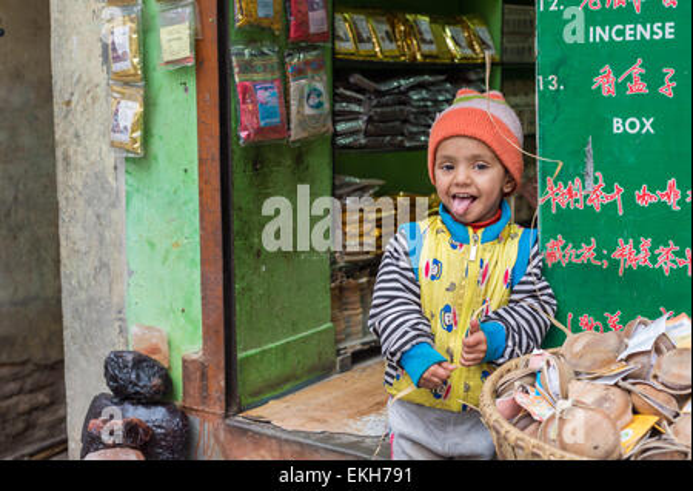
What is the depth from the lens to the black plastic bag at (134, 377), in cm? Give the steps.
Edges: (104, 377), (171, 377)
True size parallel to the image plane: about 27.3 cm
Size in pixels = 171 - 104 = 67 px
Focal length: about 870 px
Distance from the camera = focal length * true size / size in pixels = 870 * 27.3 / 67 = 354.5 cm
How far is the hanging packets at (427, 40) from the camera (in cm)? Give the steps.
Edges: (421, 14), (434, 61)
True size parallel to the image plane: about 27.1 cm
Size in pixels = sqrt((434 - 421)^2 + (61 - 14)^2) = 49 px
Distance from the camera = focal length * true size / size in pixels = 870 * 27.1 / 49 = 481.2 cm
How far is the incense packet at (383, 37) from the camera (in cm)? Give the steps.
Edges: (378, 14), (393, 60)
True size parallel to the image plane: about 25.0 cm
Size in pixels = sqrt((393 - 378)^2 + (60 - 14)^2) = 48 px
Distance from the camera = focal length * true size / size in pixels = 870 * 25.0 / 48 = 453.1 cm
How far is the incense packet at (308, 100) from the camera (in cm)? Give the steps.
Edges: (306, 49), (311, 137)
True size parallel to the image plane: about 37.7 cm
Size in pixels = sqrt((311 - 306)^2 + (137 - 49)^2) = 88 px
Distance from the camera = focal length * true size / size in pixels = 870 * 37.7 / 88 = 372.7 cm
